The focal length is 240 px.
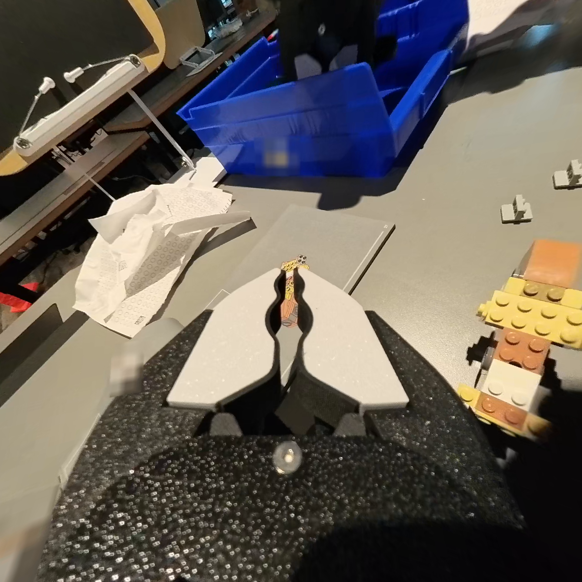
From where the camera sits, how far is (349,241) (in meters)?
0.224

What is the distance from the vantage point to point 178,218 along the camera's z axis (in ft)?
1.043

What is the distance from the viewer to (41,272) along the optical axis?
9.229ft

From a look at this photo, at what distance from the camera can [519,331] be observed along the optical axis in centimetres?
11.1

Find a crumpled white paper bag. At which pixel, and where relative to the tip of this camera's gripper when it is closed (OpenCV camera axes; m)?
(151, 252), offset (-0.157, -0.033, 0.134)

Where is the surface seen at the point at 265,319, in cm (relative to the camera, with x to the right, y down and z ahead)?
(-1.0, 1.0, 9.1)

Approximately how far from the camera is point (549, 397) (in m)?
0.122

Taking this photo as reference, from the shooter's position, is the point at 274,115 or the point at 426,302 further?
the point at 274,115

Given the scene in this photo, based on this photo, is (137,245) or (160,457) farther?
(137,245)

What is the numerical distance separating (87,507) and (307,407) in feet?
0.171

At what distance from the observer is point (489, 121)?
0.243 m

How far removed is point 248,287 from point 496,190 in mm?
220

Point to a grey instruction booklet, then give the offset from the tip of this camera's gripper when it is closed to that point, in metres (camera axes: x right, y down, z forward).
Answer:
[331,232], offset (0.040, -0.046, 0.096)

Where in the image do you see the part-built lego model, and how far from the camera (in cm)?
[519, 314], 11.3 cm

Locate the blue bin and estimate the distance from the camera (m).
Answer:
(298, 126), 0.250 m

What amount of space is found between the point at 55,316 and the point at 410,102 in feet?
1.763

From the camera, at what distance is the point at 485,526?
1.61 inches

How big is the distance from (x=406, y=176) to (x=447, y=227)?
81 millimetres

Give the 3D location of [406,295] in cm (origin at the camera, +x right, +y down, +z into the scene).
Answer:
(8.5, 0.3, 18.0)

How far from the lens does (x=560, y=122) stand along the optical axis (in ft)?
0.685

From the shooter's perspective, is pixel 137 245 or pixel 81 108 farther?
pixel 81 108
